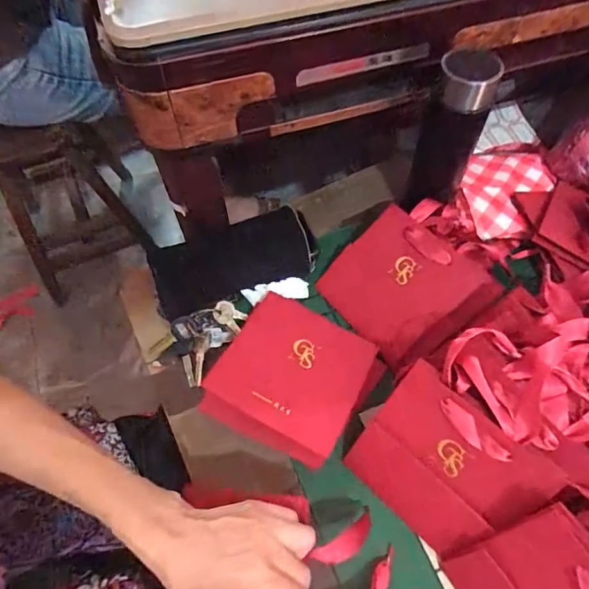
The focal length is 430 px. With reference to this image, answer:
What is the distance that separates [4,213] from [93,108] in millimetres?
656

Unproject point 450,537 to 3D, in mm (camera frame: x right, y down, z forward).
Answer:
(138, 215, 386)

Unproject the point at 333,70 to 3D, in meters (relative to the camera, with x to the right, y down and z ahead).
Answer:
(0.038, -0.221, 0.430)

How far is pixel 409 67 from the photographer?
45.3 cm

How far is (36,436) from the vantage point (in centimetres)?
34.2

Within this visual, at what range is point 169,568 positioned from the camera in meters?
0.31

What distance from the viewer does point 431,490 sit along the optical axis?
0.39m

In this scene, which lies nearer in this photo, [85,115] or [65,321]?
[85,115]

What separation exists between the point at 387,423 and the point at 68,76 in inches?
28.81

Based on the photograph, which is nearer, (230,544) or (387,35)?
(230,544)

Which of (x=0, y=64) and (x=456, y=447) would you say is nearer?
(x=456, y=447)

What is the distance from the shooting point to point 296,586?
319 mm

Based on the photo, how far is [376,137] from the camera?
544 millimetres

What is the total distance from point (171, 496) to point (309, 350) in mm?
191

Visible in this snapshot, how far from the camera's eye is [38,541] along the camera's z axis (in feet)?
1.28

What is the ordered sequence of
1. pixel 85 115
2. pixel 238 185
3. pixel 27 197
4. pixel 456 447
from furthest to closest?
pixel 27 197
pixel 85 115
pixel 238 185
pixel 456 447

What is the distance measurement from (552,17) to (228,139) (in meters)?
0.37

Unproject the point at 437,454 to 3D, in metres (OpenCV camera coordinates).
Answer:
(0.125, 0.141, 0.382)

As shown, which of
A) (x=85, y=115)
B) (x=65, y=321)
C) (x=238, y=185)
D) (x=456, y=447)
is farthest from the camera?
(x=65, y=321)

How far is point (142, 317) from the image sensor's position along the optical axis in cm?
54.8

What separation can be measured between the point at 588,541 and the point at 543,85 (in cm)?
59.9

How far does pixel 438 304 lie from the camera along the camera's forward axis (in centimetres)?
47.7

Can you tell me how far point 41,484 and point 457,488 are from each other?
1.120 ft
